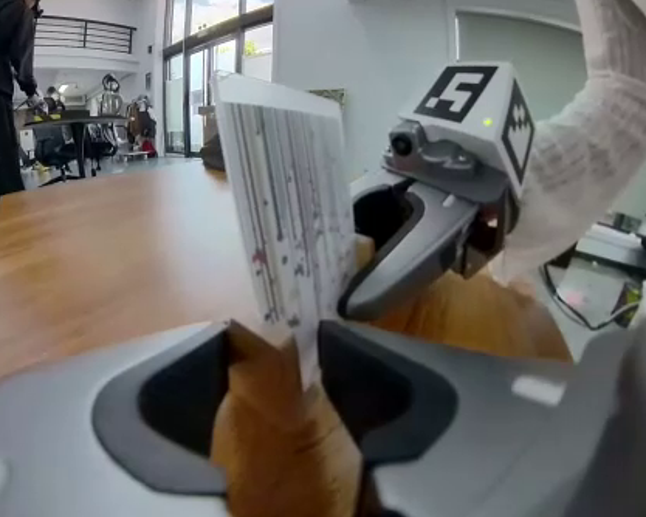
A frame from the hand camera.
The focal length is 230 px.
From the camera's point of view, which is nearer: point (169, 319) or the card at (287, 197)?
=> The card at (287, 197) sits closer.
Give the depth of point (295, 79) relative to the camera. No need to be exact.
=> Roughly 2.51 m.
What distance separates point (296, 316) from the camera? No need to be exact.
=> About 0.09 m from the camera.
